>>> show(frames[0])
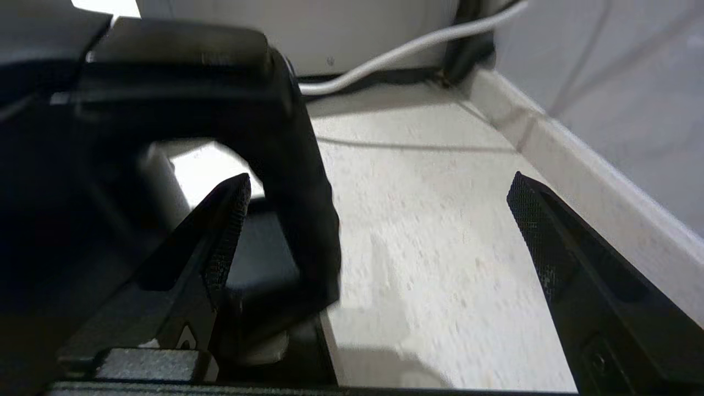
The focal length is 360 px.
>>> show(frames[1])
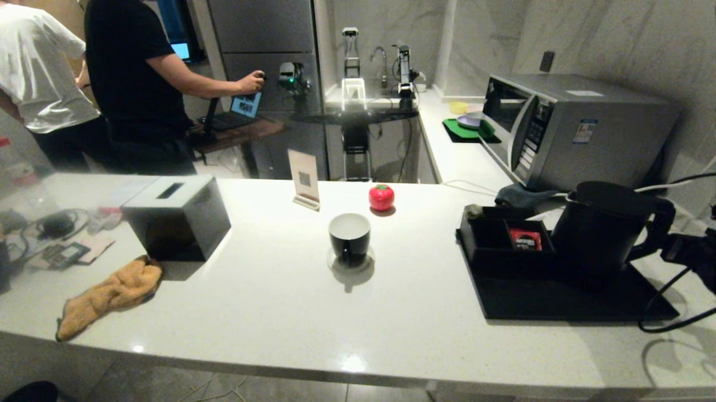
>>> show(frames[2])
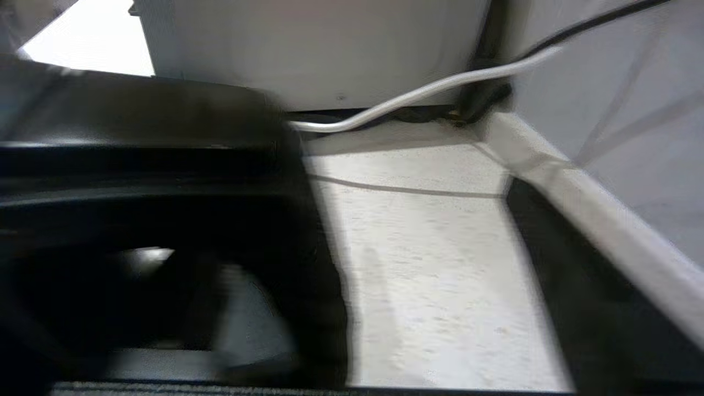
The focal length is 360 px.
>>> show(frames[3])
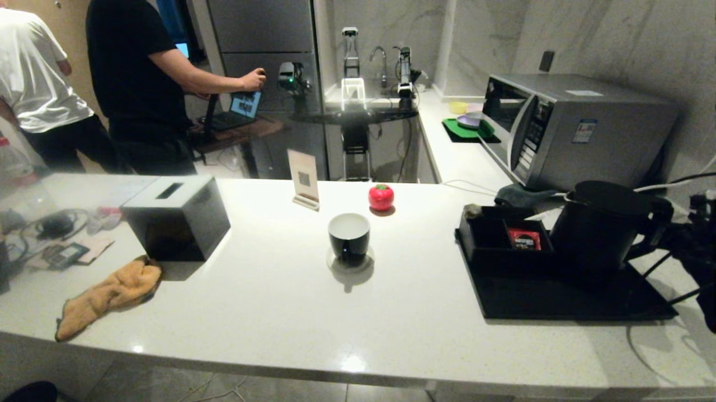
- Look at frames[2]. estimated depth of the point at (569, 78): 33.8 cm
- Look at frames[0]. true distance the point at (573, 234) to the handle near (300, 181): 7.4 cm
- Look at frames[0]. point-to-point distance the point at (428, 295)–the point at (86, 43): 23.6 cm
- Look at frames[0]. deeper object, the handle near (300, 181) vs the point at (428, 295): The point at (428, 295)
